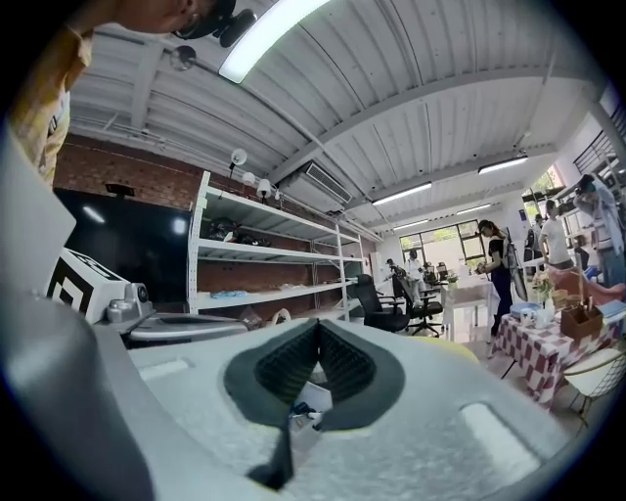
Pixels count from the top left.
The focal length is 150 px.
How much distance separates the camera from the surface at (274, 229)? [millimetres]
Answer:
2089 mm
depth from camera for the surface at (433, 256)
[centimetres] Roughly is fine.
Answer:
505 cm
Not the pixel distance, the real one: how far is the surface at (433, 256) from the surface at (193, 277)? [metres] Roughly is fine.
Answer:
6.98 m
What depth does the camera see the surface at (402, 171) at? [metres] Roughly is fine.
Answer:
2.55 m
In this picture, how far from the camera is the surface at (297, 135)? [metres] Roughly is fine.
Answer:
1.73 m
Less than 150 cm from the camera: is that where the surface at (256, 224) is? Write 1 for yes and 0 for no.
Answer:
0
